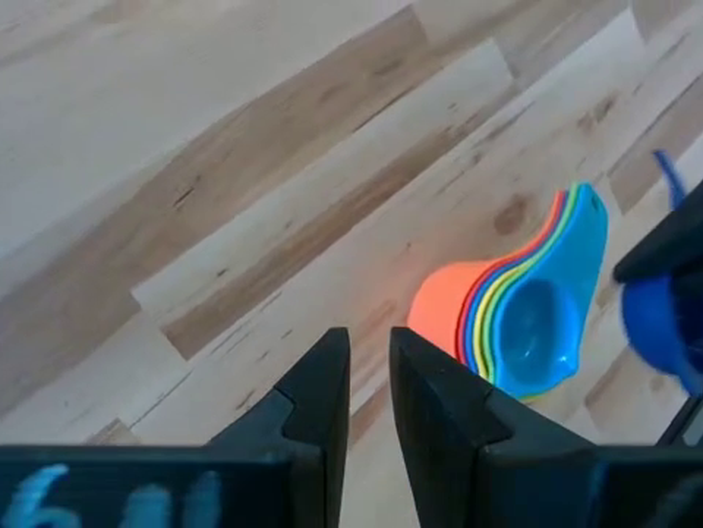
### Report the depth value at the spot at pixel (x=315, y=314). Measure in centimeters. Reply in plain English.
26.7 centimeters or so.

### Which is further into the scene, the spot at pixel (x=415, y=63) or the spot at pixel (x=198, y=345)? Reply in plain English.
The farther one is the spot at pixel (x=415, y=63).

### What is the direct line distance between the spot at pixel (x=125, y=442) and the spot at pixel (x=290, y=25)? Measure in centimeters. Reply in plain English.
Close to 23.1 centimeters.

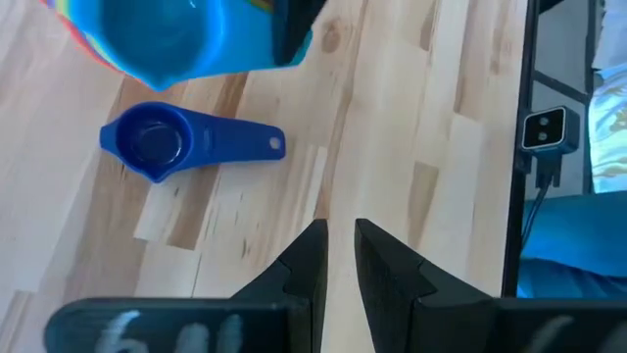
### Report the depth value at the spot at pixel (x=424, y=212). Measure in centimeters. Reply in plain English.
32.0 centimeters or so.

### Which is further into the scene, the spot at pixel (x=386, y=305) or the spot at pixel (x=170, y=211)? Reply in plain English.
The farther one is the spot at pixel (x=170, y=211).

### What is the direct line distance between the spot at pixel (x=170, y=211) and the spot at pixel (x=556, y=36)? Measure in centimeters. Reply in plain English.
Close to 226.5 centimeters.

